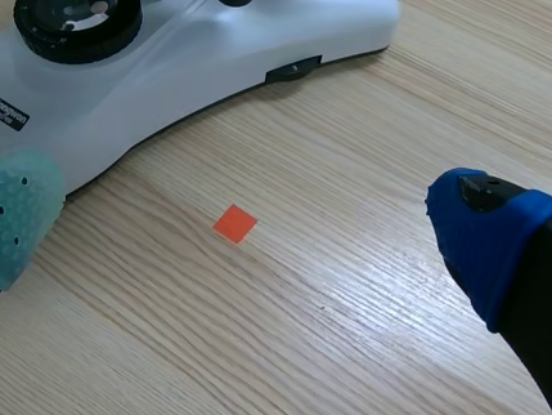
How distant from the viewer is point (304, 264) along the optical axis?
0.973 feet

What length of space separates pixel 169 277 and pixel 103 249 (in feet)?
0.14

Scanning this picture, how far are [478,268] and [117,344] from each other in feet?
0.72

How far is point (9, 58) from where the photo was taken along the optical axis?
0.27 meters

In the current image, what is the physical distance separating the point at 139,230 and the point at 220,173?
6.1 centimetres

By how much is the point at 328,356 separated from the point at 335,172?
0.377 ft

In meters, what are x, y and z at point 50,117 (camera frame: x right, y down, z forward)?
(-0.117, -0.046, 0.258)

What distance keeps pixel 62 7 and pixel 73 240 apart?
5.06 inches

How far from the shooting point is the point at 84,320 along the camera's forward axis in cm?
27.4

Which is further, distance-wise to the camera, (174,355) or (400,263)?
(400,263)

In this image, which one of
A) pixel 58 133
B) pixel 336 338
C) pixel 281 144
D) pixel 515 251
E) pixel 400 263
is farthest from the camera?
pixel 281 144

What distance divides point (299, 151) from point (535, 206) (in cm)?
24.9

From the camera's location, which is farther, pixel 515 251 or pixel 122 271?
pixel 122 271

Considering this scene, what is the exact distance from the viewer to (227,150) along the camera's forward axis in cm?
32.7

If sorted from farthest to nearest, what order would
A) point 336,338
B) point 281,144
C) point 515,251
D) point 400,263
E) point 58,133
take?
point 281,144
point 400,263
point 336,338
point 58,133
point 515,251

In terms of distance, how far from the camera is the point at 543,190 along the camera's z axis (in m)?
0.33

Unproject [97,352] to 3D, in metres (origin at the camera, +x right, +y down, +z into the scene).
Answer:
(-0.093, 0.075, 0.267)

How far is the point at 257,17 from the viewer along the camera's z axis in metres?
0.31

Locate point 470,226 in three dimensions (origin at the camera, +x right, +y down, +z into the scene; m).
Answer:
(0.038, 0.004, 0.099)

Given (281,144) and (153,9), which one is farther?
(281,144)

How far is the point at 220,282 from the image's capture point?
0.29 m

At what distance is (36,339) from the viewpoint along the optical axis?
0.878 feet

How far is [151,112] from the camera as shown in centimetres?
29.0
